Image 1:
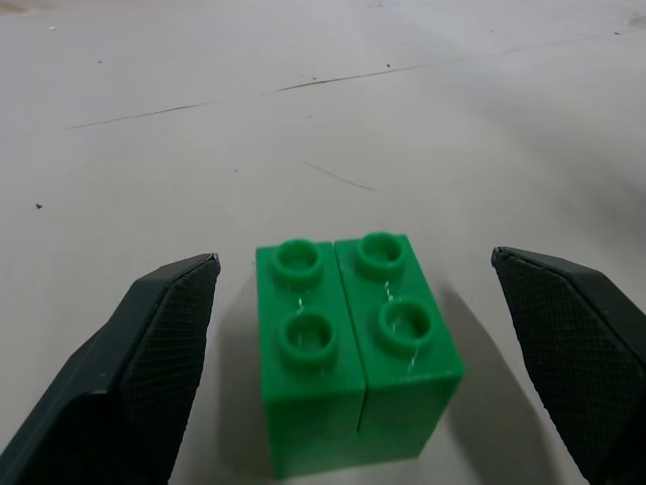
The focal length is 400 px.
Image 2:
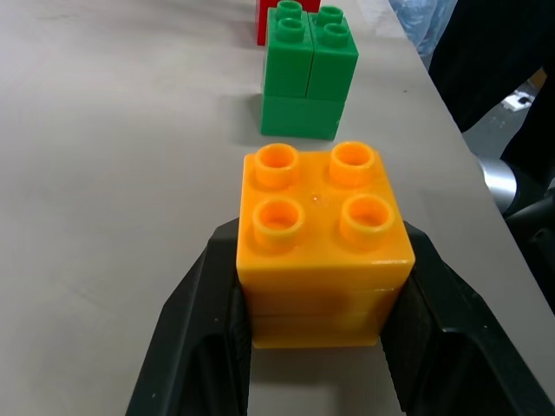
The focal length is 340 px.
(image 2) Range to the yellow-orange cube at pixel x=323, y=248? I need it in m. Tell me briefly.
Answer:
Approximately 0.065 m.
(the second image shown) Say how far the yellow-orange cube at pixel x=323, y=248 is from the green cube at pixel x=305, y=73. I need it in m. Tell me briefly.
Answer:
Straight line: 0.079 m.
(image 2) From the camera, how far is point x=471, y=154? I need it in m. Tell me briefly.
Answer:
About 0.144 m.
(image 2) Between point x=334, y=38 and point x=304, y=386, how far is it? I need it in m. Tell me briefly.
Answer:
Estimated: 0.107 m.
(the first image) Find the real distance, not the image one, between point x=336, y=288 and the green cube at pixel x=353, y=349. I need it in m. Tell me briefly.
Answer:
Around 0.014 m, point to point.
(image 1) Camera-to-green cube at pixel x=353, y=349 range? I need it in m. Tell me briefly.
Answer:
0.073 m, roughly.
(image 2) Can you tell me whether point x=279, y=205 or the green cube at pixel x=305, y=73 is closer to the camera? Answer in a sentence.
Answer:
Point x=279, y=205 is nearer the lens.
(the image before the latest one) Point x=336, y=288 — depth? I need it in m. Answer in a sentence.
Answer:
Point x=336, y=288 sits about 0.083 m away.
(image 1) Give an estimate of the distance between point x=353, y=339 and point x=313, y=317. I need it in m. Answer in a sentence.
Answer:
It's about 0.008 m.
